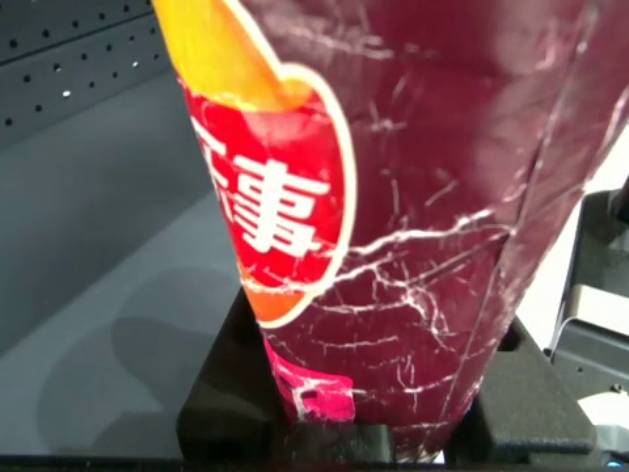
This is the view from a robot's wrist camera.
**Point (x=63, y=374) is how far from the camera (cm)? Tell me briefly.**
That's 21.2 cm.

**depth from camera for point (x=125, y=112)
Report lengths in cm. Tell me briefly.**
Looks like 37.6 cm.

**Estimate the distance from the camera to point (x=47, y=283). Report lengths in cm. Tell me briefly.**
It's roughly 24.7 cm from the lens.

**Along the viewing direction, how far away is point (x=12, y=369) (cm)? Tell me briefly.**
The camera is 21.1 cm from point (x=12, y=369).

**From this vantage point, how far off is point (x=130, y=157) (cm)? Tell me briefly.**
Roughly 33.4 cm from the viewpoint.

